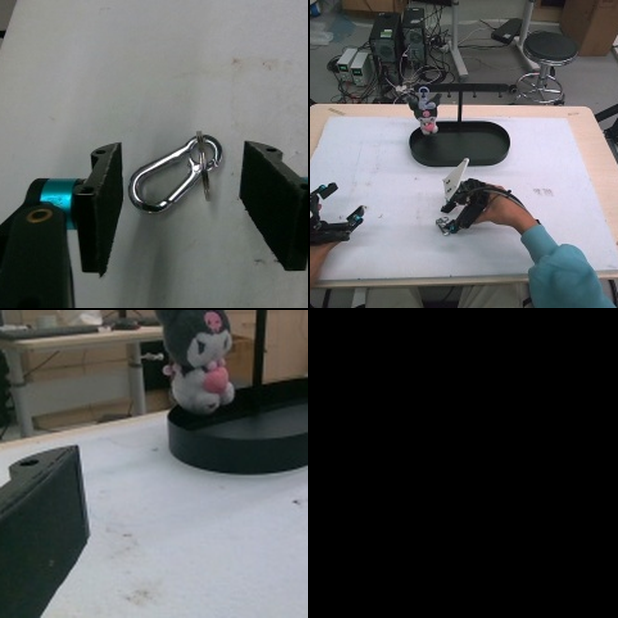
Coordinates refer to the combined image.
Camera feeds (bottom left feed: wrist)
How much distance separates the camera from point (214, 461)?
[A] 8.6in [B] 12.8in [C] 5.8in [D] 3.9in

[B]

Identify whichever of point (220, 444) and point (155, 333) lies farther from the camera.
[A] point (220, 444) [B] point (155, 333)

[B]

Could you estimate how far point (90, 374) is from the camera?
[A] 83.4in [B] 182.0in [C] 397.0in [D] 38.2in

[A]

Can you tell how far point (197, 446) is from the camera?
[A] 13.0in [B] 28.6in [C] 2.7in [D] 5.9in

[A]

Please determine whether point (210, 446) is closer to the camera than point (151, 377).
[A] Yes [B] No

[A]

